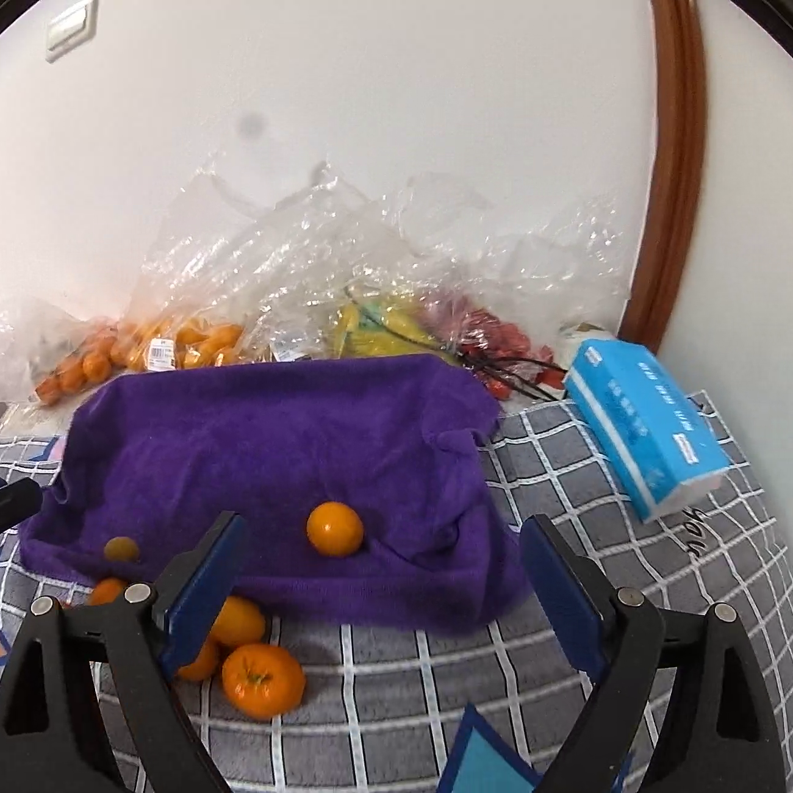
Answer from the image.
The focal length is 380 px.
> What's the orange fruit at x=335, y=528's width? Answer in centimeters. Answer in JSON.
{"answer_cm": 4}
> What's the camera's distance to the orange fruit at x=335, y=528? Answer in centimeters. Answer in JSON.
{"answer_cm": 21}
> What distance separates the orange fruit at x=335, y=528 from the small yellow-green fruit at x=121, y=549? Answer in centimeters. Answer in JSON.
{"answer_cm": 15}
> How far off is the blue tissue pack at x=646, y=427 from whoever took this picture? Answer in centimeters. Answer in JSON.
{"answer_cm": 22}
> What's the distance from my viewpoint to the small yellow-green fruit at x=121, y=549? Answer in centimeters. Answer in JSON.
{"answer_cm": 20}
